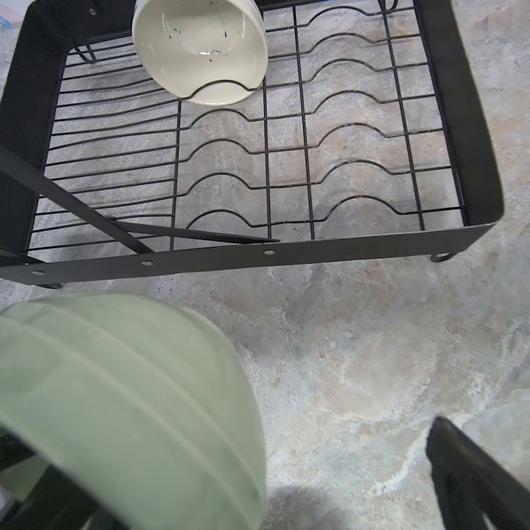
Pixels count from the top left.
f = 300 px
<question>Say the move that gets the fingers lined up with the cream round bowl located at (x=203, y=46). Round it. Spell it out.</question>
<answer>nine centimetres left, fourteen centimetres up</answer>
<question>Ignoring left-right and up-down, how far ahead of the fingers along the tool axis is the cream round bowl located at (x=203, y=46)? Round it. Spell it out.</question>
<answer>twenty-nine centimetres</answer>
